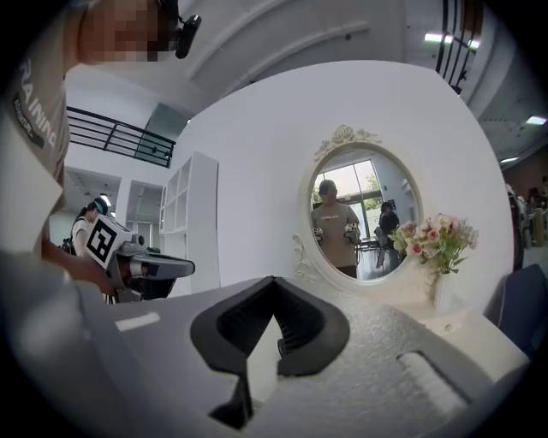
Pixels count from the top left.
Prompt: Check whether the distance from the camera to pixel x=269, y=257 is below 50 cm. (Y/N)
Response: N

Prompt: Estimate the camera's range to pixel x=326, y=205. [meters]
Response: 0.551 m

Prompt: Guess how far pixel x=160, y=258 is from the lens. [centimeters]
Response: 16.9 cm

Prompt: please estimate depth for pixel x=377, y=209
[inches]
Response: 18.0 in

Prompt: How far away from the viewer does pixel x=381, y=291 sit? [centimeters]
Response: 36.8 cm

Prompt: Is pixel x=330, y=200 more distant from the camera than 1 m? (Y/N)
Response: N

